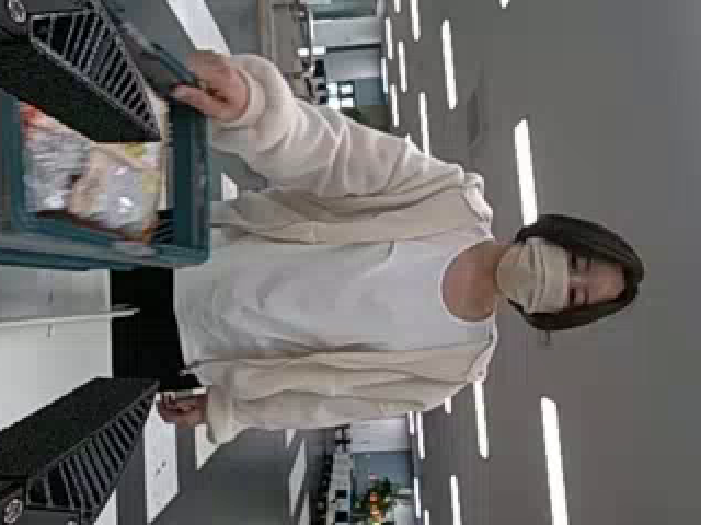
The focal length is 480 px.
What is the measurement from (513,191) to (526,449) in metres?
2.524

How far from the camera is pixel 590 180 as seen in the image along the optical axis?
126.24 inches

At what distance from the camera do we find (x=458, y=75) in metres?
6.367

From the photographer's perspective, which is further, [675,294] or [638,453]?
[638,453]

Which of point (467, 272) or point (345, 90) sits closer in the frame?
point (467, 272)

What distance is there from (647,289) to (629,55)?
1300 millimetres

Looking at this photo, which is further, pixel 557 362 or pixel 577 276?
pixel 557 362

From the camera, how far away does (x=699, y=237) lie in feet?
7.358

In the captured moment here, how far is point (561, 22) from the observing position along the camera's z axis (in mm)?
3440

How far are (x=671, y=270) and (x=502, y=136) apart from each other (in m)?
2.758

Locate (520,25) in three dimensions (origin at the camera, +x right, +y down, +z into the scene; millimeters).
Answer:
(1491, -2101, 4233)

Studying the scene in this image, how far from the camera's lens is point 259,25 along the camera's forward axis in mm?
6523

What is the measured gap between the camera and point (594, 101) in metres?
3.086

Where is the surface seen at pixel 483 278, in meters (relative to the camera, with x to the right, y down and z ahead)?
(0.252, 0.032, 0.924)

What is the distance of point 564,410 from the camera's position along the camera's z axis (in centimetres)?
379.9

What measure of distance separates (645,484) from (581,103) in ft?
7.865

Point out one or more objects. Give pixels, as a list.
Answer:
- crate (191,197)
- snack bags (86,173)

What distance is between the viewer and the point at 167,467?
8.482 feet
